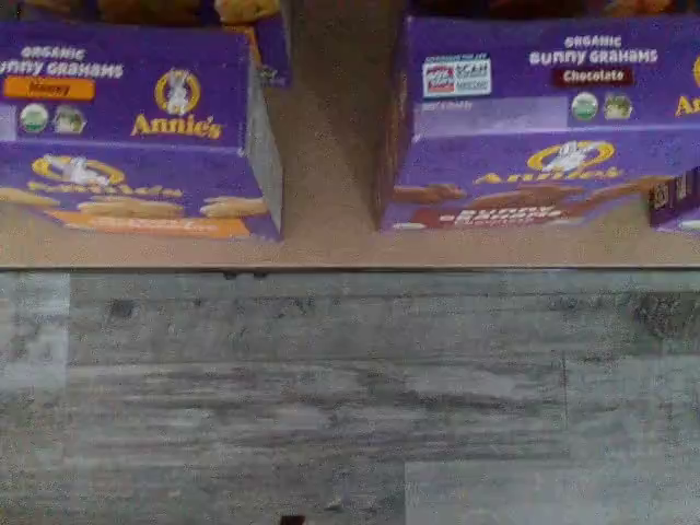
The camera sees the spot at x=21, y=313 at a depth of 0.49 m.
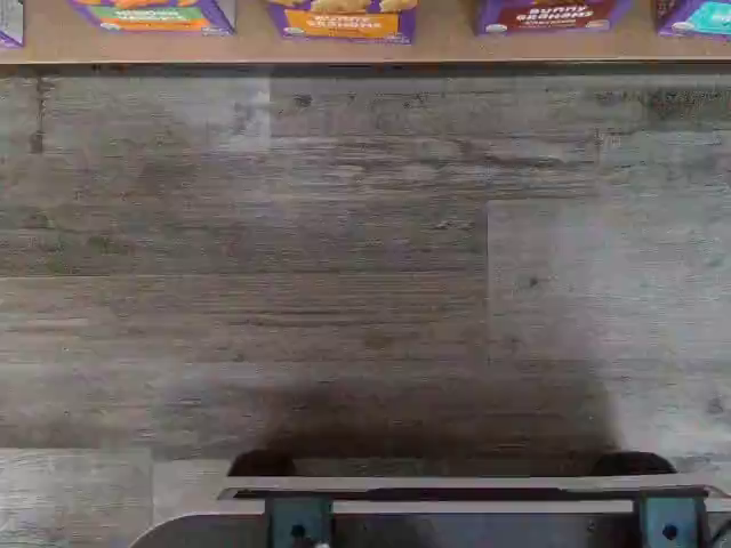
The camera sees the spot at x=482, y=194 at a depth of 0.79 m.
